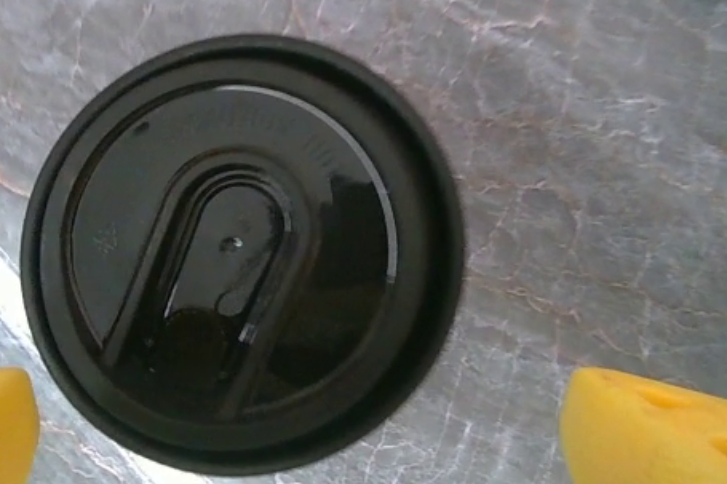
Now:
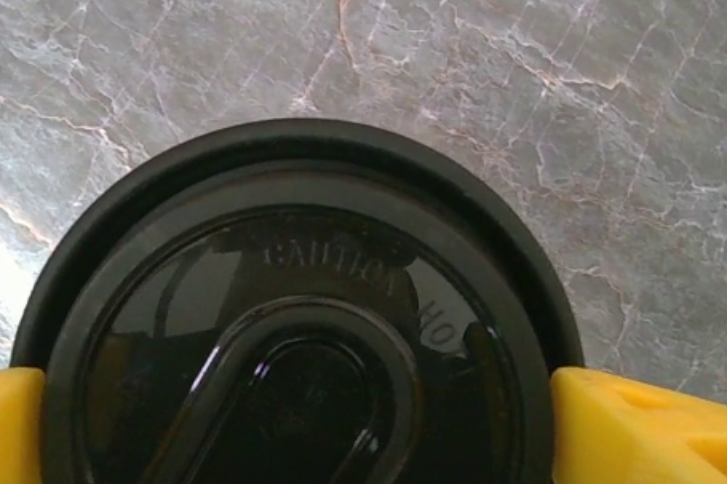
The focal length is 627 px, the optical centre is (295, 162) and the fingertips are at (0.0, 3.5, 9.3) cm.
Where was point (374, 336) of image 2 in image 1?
[273, 166]
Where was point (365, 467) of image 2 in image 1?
[286, 261]
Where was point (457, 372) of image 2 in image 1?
[341, 184]
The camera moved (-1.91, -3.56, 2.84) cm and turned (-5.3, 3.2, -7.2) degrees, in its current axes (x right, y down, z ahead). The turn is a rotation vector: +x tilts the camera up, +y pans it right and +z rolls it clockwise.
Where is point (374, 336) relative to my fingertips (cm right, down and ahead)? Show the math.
Match in image 1: (273, 166)
Lens distortion: small
Without the rotation = (273, 166) rotated by (5.3, -3.2, 7.2) degrees = (241, 103)
Shift in y = 103 − 336 = -233 px
Pixels from centre = 103 − 162 = -59 px
Depth = (focal length × move down − pixels from centre × move ahead) ÷ shift = (627 × (-3.56) − (-59) × 2.84) ÷ (-233) = (-2232.12 − (-167.56)) ÷ (-233) = -2064.56 ÷ (-233) = 8.9 cm
Right of the camera = (x − centre x) × depth ÷ focal length = (374 − 295) × 8.9 ÷ 627 = 1.1 cm
Down from the camera = (y − centre y) × depth ÷ focal length = (336 − 162) × 8.9 ÷ 627 = 2.5 cm
Offset = (right, down, depth) − fingertips = (1.1, 2.5, 8.9) − (0.0, 3.5, 9.3) = (1.1, -1.0, -0.4) cm
Is that point where the fingertips would close? maybe
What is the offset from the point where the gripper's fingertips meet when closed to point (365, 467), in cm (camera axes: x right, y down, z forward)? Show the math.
Match in image 1: (286, 261)
Lens distortion: small
Without the rotation = (286, 261) rotated by (5.3, -3.2, 7.2) degrees = (243, 199)
Shift in y = 199 − 467 = -268 px
Pixels from centre = 199 − 162 = 37 px
Depth = (focal length × move down − pixels from centre × move ahead) ÷ shift = (627 × (-3.56) − 37 × 2.84) ÷ (-268) = (-2232.12 − 105.08) ÷ (-268) = -2337.2 ÷ (-268) = 8.7 cm
Right of the camera = (x − centre x) × depth ÷ focal length = (365 − 295) × 8.7 ÷ 627 = 1.0 cm
Down from the camera = (y − centre y) × depth ÷ focal length = (467 − 162) × 8.7 ÷ 627 = 4.2 cm
Offset = (right, down, depth) − fingertips = (1.0, 4.2, 8.7) − (0.0, 3.5, 9.3) = (1.0, 0.7, -0.6) cm
Is that point where the fingertips would close? yes
